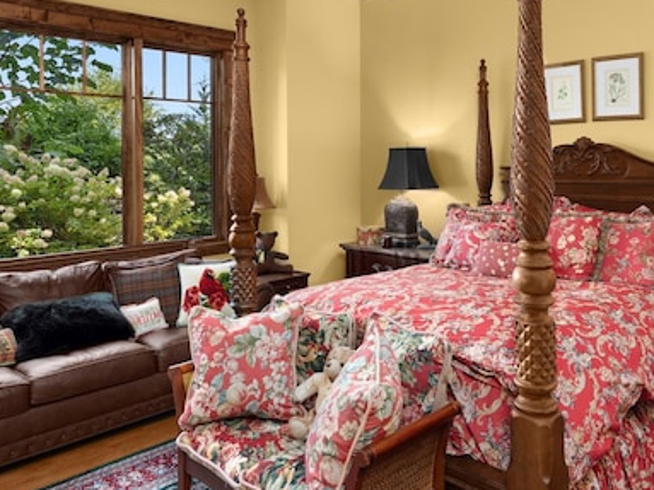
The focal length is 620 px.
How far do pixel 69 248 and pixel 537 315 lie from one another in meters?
3.45

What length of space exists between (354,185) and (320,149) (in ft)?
1.66

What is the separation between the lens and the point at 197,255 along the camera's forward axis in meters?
4.60

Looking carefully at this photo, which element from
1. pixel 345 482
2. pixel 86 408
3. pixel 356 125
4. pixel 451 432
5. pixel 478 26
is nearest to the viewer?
pixel 345 482

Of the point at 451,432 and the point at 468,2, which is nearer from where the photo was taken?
the point at 451,432

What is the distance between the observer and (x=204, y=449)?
2.33 m

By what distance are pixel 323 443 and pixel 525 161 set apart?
3.45ft

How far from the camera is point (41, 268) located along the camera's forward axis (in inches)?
165

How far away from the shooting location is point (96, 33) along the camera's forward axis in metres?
4.28

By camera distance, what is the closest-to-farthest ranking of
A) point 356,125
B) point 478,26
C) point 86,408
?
point 86,408 < point 478,26 < point 356,125

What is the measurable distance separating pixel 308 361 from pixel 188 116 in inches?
117

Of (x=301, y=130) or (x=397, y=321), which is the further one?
(x=301, y=130)

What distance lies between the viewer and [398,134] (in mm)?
5067

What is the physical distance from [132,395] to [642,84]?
3.50 metres

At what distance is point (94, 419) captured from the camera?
347 centimetres

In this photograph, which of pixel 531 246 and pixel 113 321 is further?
pixel 113 321

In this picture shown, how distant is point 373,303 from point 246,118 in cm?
104

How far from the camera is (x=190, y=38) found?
15.4 feet

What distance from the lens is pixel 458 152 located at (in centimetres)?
465

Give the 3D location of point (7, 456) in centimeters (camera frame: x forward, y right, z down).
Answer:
(320, -150, 99)

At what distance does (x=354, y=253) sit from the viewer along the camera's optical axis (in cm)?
491

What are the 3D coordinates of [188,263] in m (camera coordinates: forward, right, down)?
(4.38, -0.94, 0.12)

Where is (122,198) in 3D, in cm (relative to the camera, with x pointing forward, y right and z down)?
(459, -147, -35)
